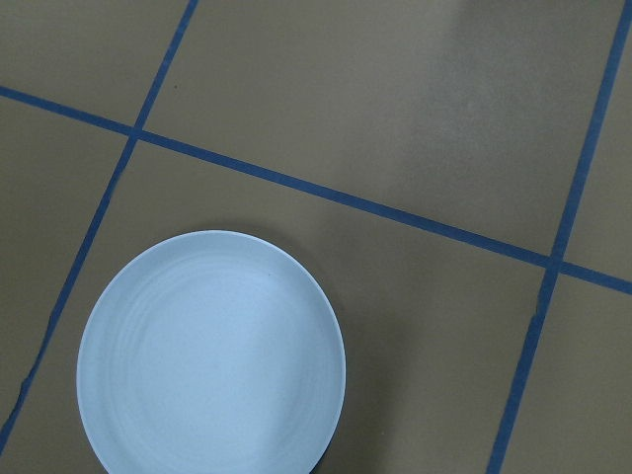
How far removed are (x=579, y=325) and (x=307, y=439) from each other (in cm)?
23.6

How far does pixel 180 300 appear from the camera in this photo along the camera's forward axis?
0.41 metres

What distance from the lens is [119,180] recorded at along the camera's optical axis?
0.45 meters

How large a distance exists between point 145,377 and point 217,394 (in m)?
0.07

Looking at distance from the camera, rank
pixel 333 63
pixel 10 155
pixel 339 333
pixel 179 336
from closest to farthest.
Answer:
pixel 339 333 → pixel 179 336 → pixel 333 63 → pixel 10 155

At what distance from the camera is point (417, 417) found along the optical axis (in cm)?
37.1

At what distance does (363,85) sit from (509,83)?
129mm

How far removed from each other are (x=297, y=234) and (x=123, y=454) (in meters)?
0.24

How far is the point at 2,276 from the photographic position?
44.7 cm

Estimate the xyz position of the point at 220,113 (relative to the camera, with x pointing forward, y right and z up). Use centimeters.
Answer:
(44.3, -9.4, 11.9)

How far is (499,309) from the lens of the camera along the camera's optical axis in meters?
0.38

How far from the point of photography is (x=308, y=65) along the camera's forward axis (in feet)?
1.44

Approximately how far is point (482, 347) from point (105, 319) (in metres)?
0.32

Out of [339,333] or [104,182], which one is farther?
[104,182]

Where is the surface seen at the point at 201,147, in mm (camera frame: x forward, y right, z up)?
(439, -111, 85)

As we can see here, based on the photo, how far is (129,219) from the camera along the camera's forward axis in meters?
0.44

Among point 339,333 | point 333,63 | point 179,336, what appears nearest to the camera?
point 339,333

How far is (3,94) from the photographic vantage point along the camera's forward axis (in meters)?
0.48

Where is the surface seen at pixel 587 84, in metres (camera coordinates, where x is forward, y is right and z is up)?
(0.397, 0.236, 0.132)

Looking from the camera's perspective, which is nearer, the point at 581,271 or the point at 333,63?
the point at 581,271

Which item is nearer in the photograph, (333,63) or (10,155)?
(333,63)

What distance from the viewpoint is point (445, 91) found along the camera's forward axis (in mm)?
414

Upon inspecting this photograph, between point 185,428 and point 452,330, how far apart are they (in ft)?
0.79
